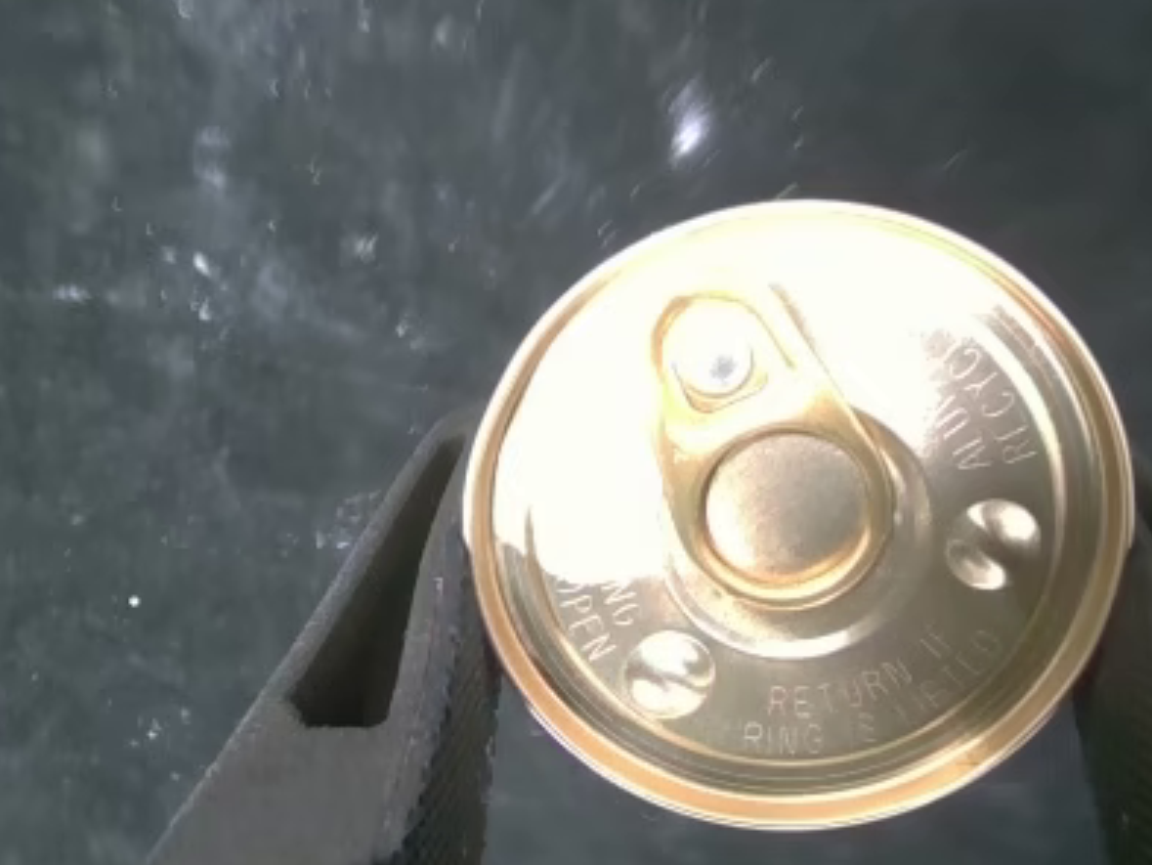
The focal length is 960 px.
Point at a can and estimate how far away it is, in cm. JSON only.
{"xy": [798, 497], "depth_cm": 9.8}
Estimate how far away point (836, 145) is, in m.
0.137
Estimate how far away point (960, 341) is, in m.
0.095
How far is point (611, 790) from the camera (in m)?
0.167
